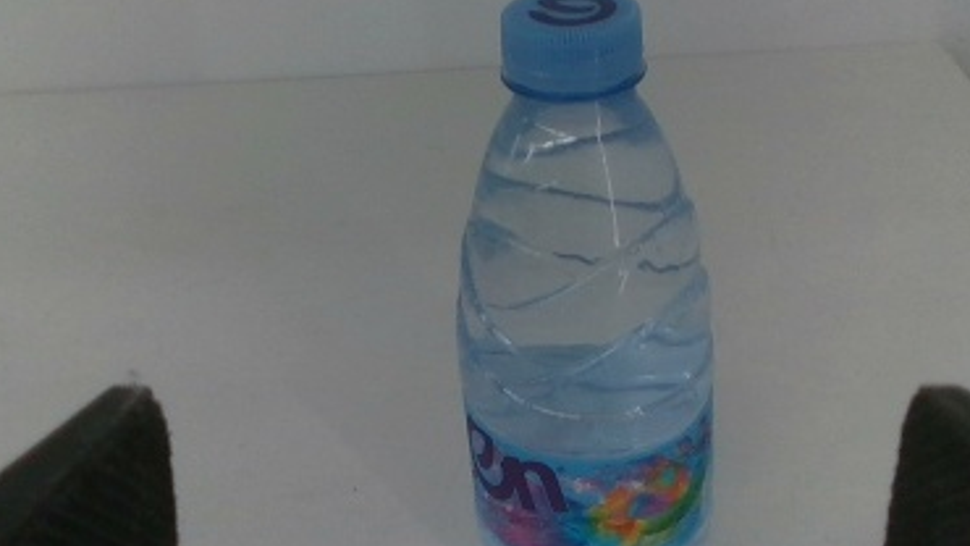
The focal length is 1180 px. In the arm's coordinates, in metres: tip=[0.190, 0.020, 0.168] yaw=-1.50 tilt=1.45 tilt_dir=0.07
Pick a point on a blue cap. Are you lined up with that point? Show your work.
Blue cap: pixel (570, 27)
Spot straight below the gripper: below the image
Error right in the image: about 0.014 m
Error up in the image: about 0.142 m
Image right, in the arm's axes = (cos(yaw), sin(yaw)) = (cos(-1.50), sin(-1.50)) = (0.071, -0.997)
Image up, in the arm's axes = (-sin(yaw), cos(yaw)) = (0.997, 0.071)
Move = error right * image right + error up * image up = 0.014 * (0.071, -0.997) + 0.142 * (0.997, 0.071) = (0.143, -0.004) m
Target = tip + move = (0.190, 0.020) + (0.143, -0.004) = (0.333, 0.016) m
Distance to move = sqrt(0.143^2 + (-0.004)^2) = 0.143 m
Lined up (within 0.02 m)? 0.143 >= 0.02, so no
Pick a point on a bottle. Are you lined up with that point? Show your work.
Bottle: pixel (583, 290)
Spot straight below the gripper: below the image
Error right in the image: about 0.015 m
Error up in the image: about 0.133 m
Image right, in the arm's axes = (cos(yaw), sin(yaw)) = (cos(-1.50), sin(-1.50)) = (0.071, -0.997)
Image up, in the arm's axes = (-sin(yaw), cos(yaw)) = (0.997, 0.071)
Move = error right * image right + error up * image up = 0.015 * (0.071, -0.997) + 0.133 * (0.997, 0.071) = (0.134, -0.006) m
Target = tip + move = (0.190, 0.020) + (0.134, -0.006) = (0.324, 0.014) m
Distance to move = sqrt(0.134^2 + (-0.006)^2) = 0.134 m
Lined up (within 0.02 m)? 0.134 >= 0.02, so no
